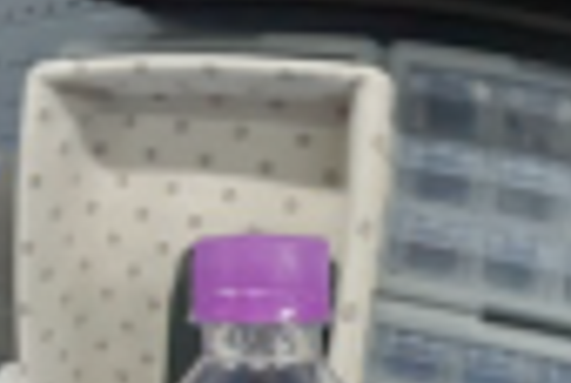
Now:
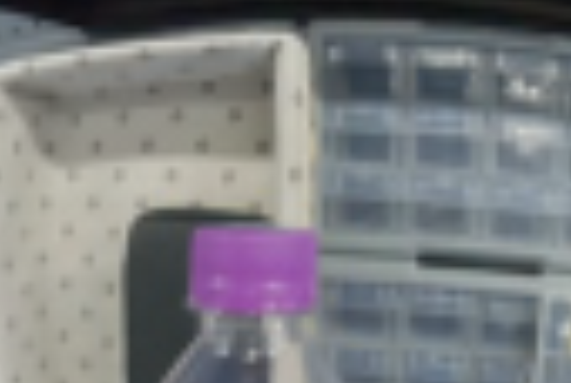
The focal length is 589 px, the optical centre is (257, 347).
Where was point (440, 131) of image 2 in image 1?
[522, 182]
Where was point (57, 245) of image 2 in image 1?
[100, 252]
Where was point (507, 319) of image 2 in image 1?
out of view
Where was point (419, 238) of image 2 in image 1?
[486, 293]
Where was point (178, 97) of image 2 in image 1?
[242, 112]
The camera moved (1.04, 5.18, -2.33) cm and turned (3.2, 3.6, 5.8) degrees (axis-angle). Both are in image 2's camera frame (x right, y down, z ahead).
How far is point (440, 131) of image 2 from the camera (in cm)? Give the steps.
Same point in image 1: (522, 182)
Lens distortion: too large to triangulate
Depth ≈ 40.3 cm
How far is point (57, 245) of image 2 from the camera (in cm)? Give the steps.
Same point in image 1: (100, 252)
Lens distortion: too large to triangulate
Depth ≈ 48.8 cm
